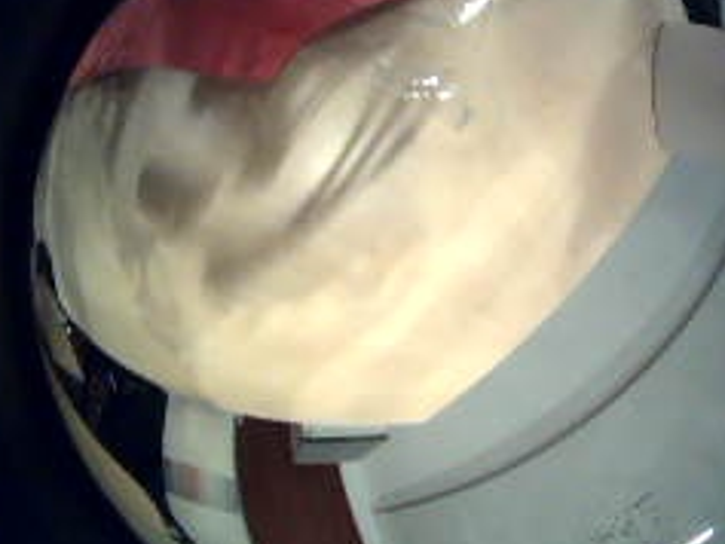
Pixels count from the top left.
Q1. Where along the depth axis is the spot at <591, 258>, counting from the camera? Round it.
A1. About 18 centimetres.

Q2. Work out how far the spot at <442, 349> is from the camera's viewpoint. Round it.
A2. Roughly 22 centimetres from the viewpoint.

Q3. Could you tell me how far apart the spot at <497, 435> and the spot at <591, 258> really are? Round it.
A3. I'd say 72 centimetres.

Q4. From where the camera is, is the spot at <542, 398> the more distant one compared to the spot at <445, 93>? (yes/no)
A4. yes

